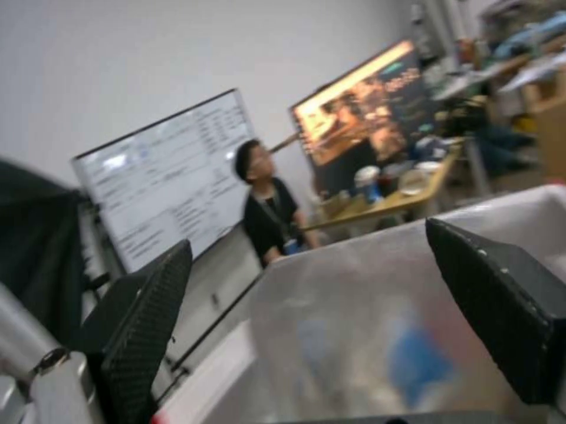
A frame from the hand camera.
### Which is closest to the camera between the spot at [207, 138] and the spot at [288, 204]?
the spot at [288, 204]

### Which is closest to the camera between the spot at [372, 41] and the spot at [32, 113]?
the spot at [32, 113]

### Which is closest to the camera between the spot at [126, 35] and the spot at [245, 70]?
the spot at [126, 35]

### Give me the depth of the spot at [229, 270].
approx. 2.76 m

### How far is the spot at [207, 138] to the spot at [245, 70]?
approx. 0.85 m

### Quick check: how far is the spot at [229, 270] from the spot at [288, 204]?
approx. 1.02 m

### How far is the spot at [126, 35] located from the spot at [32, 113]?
approx. 0.85 m

